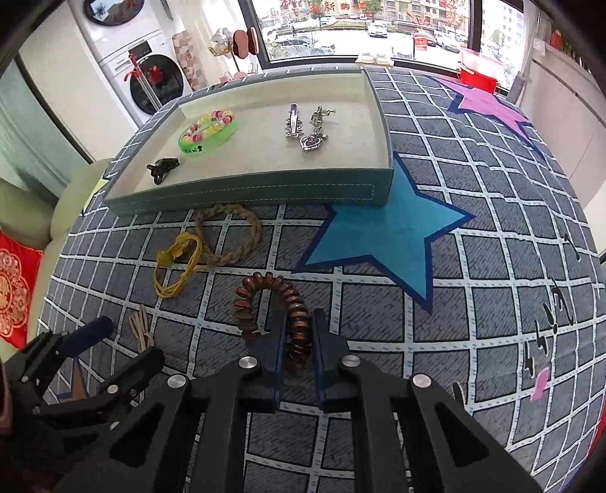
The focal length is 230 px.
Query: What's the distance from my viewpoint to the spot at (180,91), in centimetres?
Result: ~126.1cm
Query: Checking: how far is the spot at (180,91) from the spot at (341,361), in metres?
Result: ~1.982m
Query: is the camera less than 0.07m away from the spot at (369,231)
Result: nope
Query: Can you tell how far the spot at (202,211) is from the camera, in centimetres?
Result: ~17.7cm
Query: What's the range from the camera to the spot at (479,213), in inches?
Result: ~5.5in
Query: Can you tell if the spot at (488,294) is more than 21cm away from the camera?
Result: nope
